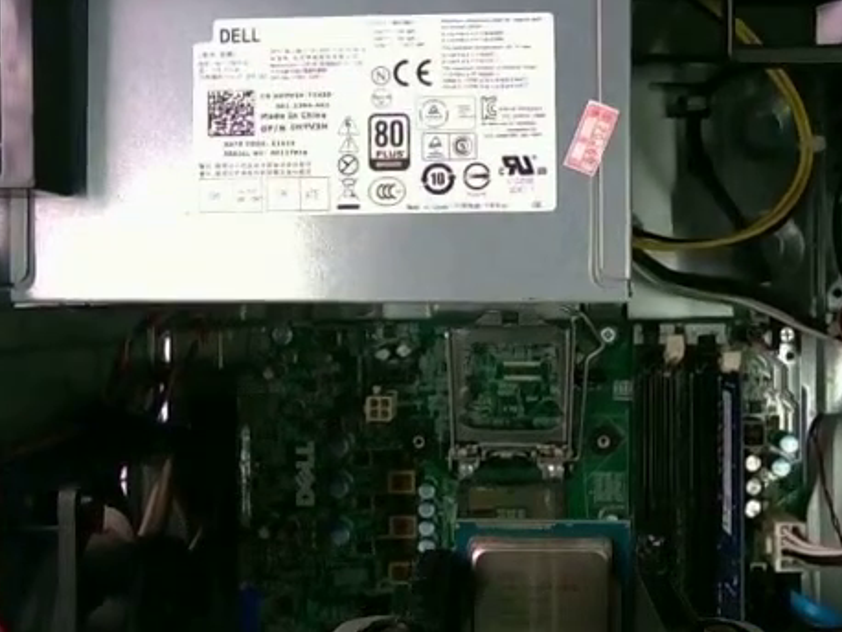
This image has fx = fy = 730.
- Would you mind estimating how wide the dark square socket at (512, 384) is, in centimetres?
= 4.7
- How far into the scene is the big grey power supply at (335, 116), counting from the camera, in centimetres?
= 15.6
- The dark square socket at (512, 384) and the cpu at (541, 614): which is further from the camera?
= dark square socket
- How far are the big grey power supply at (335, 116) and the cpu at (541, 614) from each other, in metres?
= 0.113
